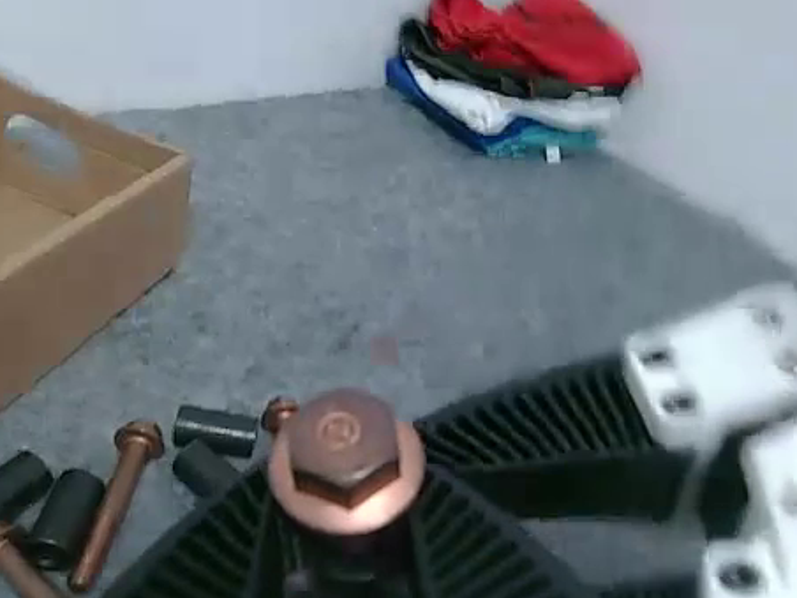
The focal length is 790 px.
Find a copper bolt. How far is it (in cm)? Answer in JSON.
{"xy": [138, 441], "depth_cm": 32.7}
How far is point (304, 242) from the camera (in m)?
0.493
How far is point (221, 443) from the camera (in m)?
0.343
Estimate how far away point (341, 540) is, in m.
0.112
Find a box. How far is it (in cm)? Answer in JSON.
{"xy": [4, 221], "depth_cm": 43.2}
